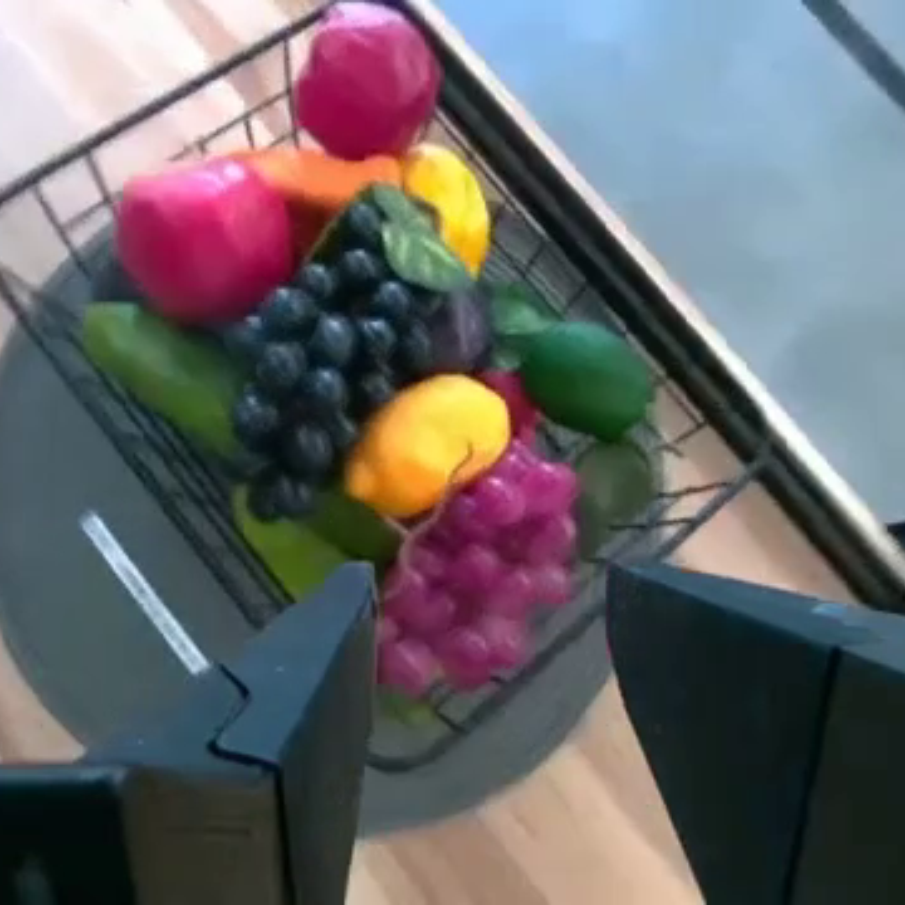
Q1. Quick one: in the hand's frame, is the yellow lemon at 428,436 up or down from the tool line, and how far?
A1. The TCP, moving up or down in the tool frame to center on the yellow lemon at 428,436, needs to go 0.046 m down.

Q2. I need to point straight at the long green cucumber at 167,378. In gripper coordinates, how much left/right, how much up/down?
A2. The in-plane displacement from the gripper axis to the long green cucumber at 167,378 amounts to 0.113 m left and 0.031 m down.

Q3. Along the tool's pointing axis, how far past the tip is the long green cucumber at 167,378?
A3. Depth-wise, along the approach, the long green cucumber at 167,378 lies in front of the fingers by 0.223 m.

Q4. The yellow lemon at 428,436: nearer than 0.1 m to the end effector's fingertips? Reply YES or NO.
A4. NO

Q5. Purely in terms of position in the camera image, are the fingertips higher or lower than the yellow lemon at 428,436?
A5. The fingertips are lower in the camera image.

